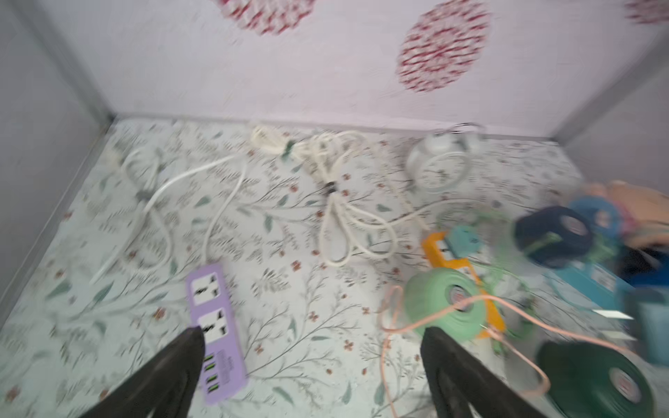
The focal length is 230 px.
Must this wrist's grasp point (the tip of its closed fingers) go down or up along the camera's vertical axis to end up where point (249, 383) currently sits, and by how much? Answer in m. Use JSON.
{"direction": "down", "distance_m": 0.164}

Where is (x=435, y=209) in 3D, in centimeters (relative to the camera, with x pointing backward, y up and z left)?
(-47.1, -0.5, -23.7)

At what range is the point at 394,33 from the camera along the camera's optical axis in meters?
0.45

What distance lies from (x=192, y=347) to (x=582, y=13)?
29.51 inches

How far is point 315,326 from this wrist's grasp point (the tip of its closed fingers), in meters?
0.27

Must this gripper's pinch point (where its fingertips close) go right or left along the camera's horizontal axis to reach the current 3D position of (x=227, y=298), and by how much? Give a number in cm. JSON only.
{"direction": "left", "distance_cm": 12.7}

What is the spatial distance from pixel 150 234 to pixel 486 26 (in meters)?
0.70

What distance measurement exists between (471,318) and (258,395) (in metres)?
0.27

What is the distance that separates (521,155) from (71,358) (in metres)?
0.92

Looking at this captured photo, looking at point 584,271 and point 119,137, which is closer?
point 584,271

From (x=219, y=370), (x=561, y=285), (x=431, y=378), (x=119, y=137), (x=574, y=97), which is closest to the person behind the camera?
(x=431, y=378)

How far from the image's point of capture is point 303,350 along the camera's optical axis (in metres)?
0.33

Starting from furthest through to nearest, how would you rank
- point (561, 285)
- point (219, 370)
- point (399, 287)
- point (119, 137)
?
1. point (119, 137)
2. point (561, 285)
3. point (399, 287)
4. point (219, 370)

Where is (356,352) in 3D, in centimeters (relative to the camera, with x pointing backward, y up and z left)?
(-33.2, -19.4, -5.5)

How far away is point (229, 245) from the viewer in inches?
15.50

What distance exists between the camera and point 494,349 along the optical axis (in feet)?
1.15

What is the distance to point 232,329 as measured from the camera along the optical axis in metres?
0.31

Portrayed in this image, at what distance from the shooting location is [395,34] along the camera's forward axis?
44.6 centimetres

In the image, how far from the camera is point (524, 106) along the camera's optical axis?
591 mm

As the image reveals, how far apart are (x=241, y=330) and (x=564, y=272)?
556 mm

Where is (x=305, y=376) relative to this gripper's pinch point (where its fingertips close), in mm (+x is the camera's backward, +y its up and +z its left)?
(-218, -163, 17)

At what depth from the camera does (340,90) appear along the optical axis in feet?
1.73

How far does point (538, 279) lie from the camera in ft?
1.36

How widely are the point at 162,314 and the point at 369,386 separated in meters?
0.30

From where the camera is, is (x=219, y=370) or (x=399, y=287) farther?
(x=399, y=287)

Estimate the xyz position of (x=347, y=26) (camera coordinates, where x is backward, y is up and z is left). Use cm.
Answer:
(-43.2, 31.2, -5.5)

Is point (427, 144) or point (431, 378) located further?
point (427, 144)
